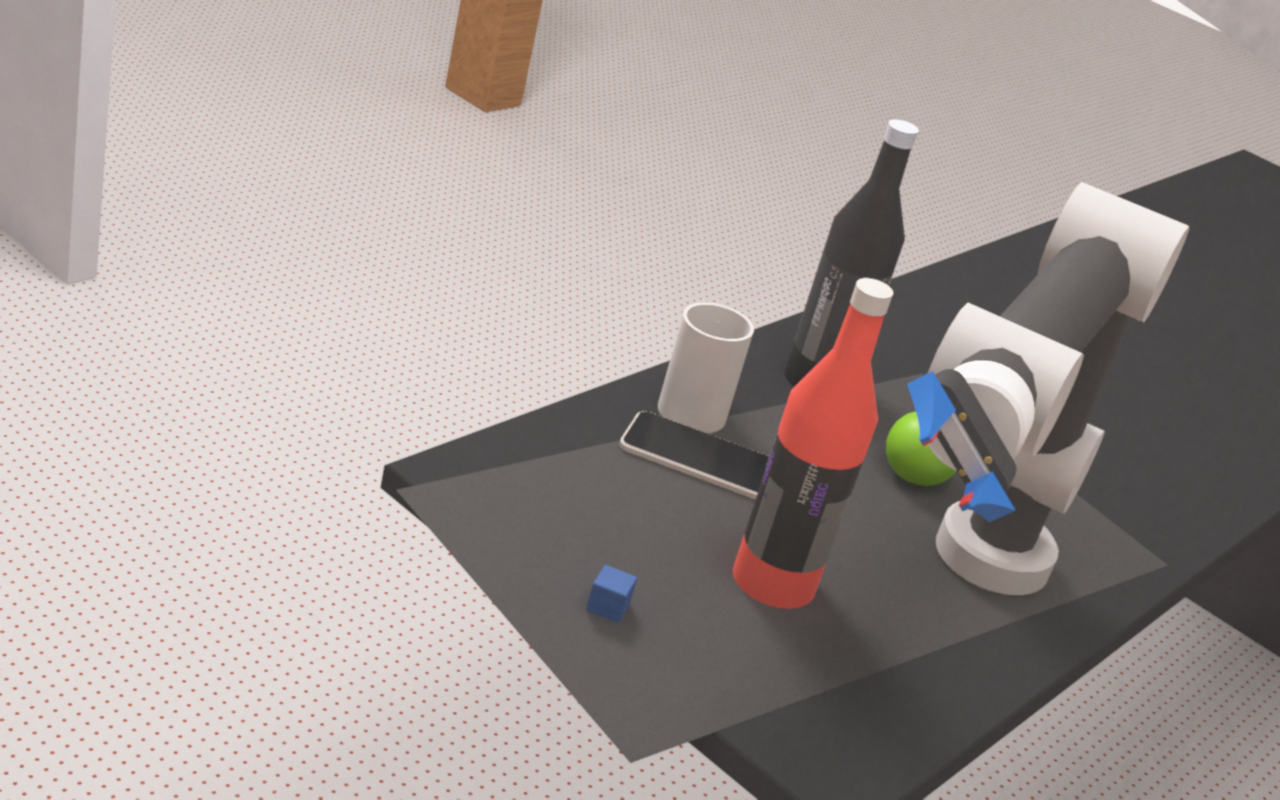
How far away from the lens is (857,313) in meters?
1.35

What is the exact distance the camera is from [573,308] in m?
3.11

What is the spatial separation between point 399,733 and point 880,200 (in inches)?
36.00

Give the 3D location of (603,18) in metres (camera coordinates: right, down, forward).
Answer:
(-0.096, -1.008, 4.472)

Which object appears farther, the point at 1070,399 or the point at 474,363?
the point at 474,363

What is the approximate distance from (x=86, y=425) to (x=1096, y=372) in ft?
5.24

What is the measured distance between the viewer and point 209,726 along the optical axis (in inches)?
80.22

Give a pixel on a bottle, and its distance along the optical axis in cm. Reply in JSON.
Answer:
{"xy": [814, 462], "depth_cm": 139.0}

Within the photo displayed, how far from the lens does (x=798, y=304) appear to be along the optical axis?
333.3 cm

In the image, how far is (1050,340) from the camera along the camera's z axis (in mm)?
1240

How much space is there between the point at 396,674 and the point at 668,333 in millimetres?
1105

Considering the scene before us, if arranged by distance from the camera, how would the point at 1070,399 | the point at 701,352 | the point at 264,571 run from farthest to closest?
1. the point at 264,571
2. the point at 701,352
3. the point at 1070,399

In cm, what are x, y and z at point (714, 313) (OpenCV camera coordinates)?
(7.4, -8.6, 168.3)

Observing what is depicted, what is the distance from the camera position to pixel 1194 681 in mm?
2575

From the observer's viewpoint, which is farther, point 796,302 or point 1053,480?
point 796,302

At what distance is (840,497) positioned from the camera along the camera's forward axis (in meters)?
1.42

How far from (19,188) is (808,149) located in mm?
1895

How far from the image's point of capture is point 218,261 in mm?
2962

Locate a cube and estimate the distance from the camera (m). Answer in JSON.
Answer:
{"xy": [611, 593], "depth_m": 1.389}
